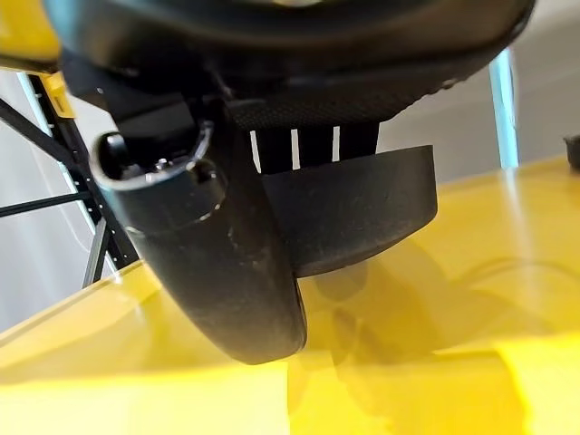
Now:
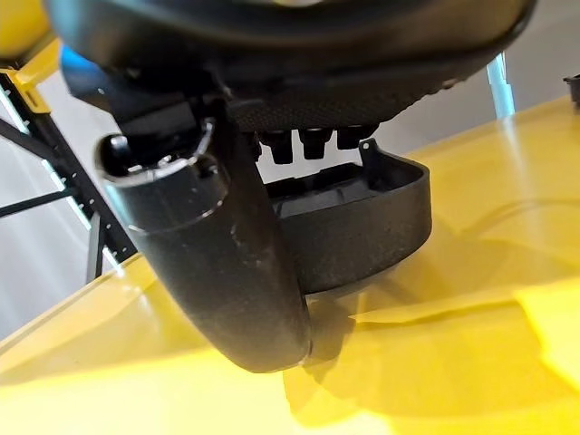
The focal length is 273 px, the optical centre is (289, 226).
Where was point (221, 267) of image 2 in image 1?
on the gripper
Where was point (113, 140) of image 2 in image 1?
on the gripper
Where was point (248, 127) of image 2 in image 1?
on the gripper
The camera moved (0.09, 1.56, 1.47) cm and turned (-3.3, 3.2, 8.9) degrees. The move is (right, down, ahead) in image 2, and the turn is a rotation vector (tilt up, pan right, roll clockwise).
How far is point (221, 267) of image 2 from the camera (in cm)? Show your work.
Same point in image 1: it moves with the camera, so can't triangulate
Depth ≈ 5.8 cm
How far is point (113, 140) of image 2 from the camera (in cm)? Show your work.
Same point in image 1: it moves with the camera, so can't triangulate
Depth ≈ 5.7 cm
